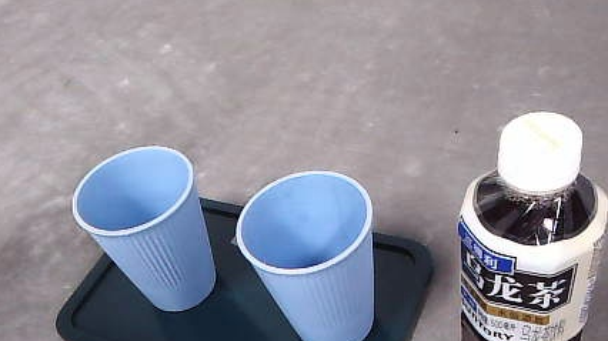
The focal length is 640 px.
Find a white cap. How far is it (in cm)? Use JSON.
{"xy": [541, 141], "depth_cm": 24.9}
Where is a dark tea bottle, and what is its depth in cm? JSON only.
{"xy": [533, 224], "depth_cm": 26.2}
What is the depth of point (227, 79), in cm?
68.3
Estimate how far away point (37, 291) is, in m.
0.536
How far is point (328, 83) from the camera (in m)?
0.644
